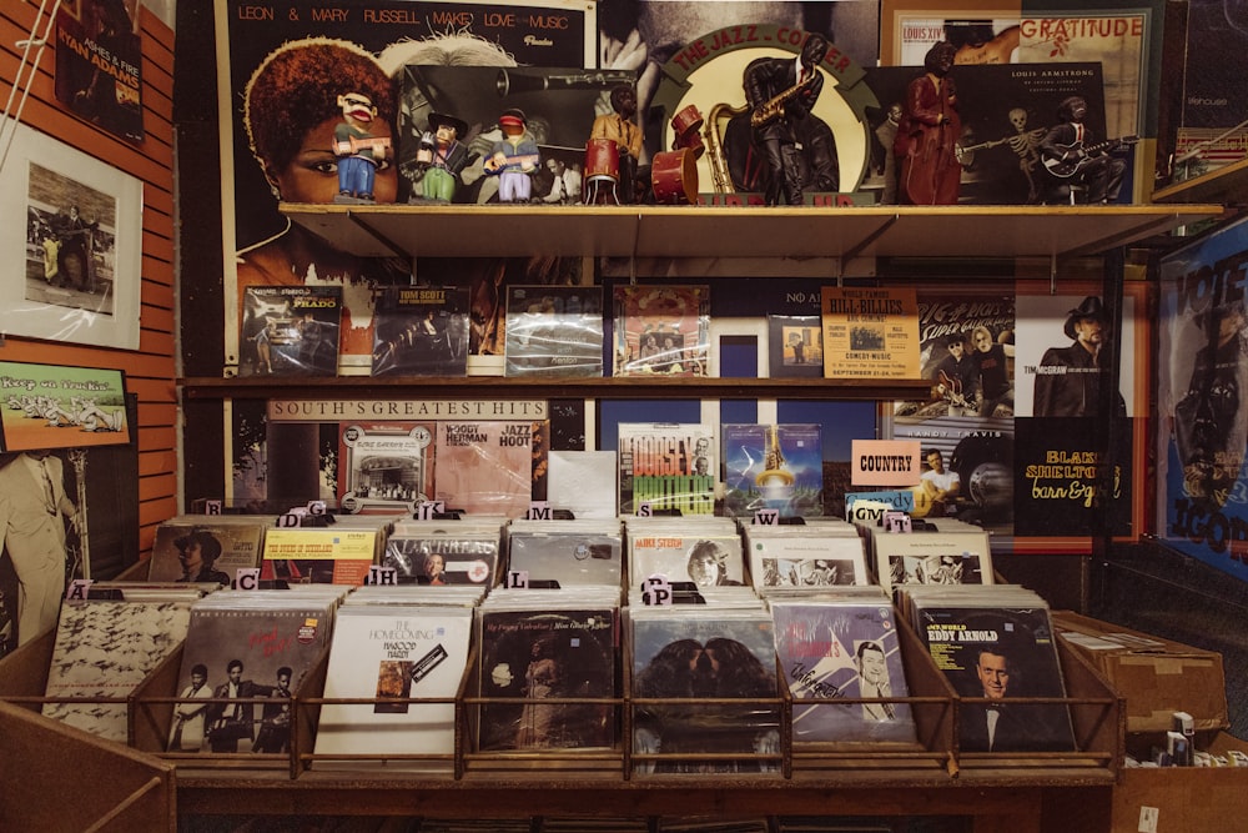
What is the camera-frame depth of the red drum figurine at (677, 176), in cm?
185.4
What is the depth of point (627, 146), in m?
1.954
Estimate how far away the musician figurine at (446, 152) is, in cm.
202.0
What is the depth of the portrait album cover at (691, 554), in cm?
190.3
